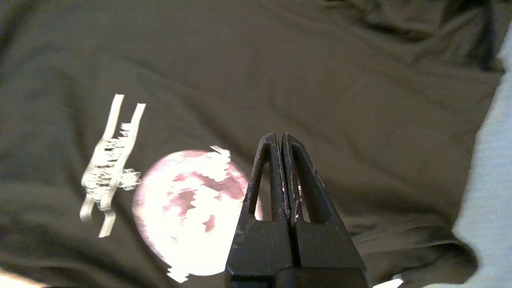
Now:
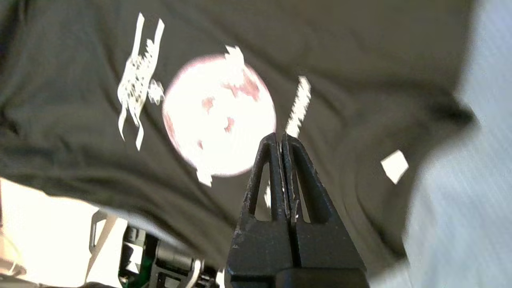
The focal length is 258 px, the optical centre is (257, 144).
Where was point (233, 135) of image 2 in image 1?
[213, 234]
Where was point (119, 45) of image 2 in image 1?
[91, 126]
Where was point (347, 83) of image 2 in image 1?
[342, 196]
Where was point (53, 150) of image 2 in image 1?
[4, 231]
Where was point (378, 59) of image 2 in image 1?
[377, 174]
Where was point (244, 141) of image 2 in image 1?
[224, 244]
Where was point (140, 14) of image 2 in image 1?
[116, 95]
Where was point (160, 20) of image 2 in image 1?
[138, 104]
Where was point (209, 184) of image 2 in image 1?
[183, 283]
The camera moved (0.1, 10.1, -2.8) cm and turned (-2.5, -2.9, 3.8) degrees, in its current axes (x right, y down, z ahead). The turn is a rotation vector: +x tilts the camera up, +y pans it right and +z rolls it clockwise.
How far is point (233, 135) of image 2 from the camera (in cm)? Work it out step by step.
Same point in image 1: (213, 234)
Lens distortion: small
Without the rotation = (213, 234) rotated by (2.5, 2.9, -3.8) degrees = (232, 223)
Shift in y = 223 − 135 = 88 px
Pixels from centre = 223 − 144 = 79 px
Depth = (focal length × move down − pixels from centre × move ahead) / shift = (258 × 10.1 − 79 × (-2.8)) / 88 = (2605.8 − (-221.2)) / 88 = 2827 / 88 = 32.1 cm
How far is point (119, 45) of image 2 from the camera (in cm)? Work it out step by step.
Same point in image 1: (91, 126)
Lens distortion: small
Without the rotation = (91, 126) rotated by (2.5, 2.9, -3.8) degrees = (107, 126)
Shift in y = 126 − 45 = 81 px
Pixels from centre = 126 − 144 = -18 px
Depth = (focal length × move down − pixels from centre × move ahead) / shift = (258 × 10.1 − (-18) × (-2.8)) / 81 = (2605.8 − 50.4) / 81 = 2555.4 / 81 = 31.5 cm
